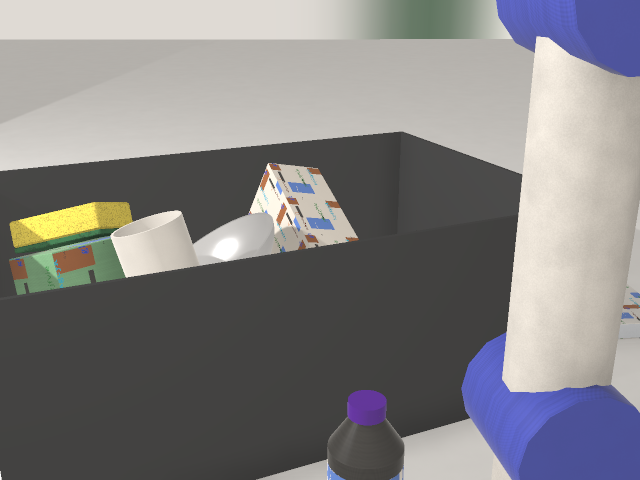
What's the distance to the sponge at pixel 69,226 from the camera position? 82.0 centimeters from the camera.
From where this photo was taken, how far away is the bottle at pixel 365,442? The bottle at pixel 365,442 sits about 57.3 centimeters away.
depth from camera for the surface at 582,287 39.4 centimeters or so.
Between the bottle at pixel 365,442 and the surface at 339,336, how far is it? Looks like 13.8 centimeters.
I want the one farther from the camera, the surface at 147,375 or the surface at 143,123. The more distant is the surface at 143,123.
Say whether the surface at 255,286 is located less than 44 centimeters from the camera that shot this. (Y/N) N
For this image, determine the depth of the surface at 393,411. The camera is 75.0 centimeters from the surface at 393,411.
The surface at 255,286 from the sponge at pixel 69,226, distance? Roughly 28.8 centimeters.
